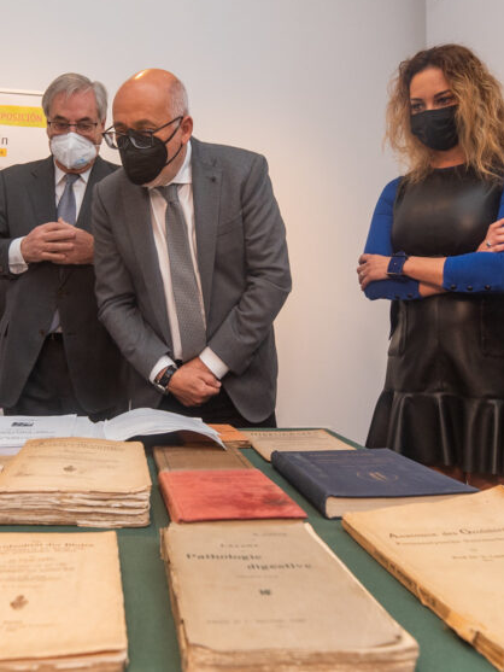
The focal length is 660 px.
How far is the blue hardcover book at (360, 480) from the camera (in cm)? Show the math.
Endpoints: (298, 493), (474, 487)
Actual span ≈ 27.6 cm
Span in pixels = √((474 - 298)² + (493 - 487)²) = 176 px
Depth = focal length · actual span / span in pixels = 660 · 27.6 / 176 = 103.5 cm
